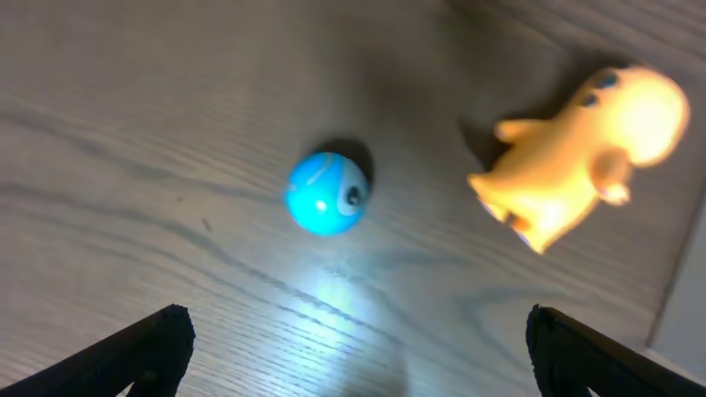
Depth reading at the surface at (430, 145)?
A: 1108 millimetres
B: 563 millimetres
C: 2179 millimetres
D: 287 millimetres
D
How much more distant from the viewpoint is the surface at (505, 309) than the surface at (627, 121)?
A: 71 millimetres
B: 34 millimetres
A
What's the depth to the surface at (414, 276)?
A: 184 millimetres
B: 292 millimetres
B
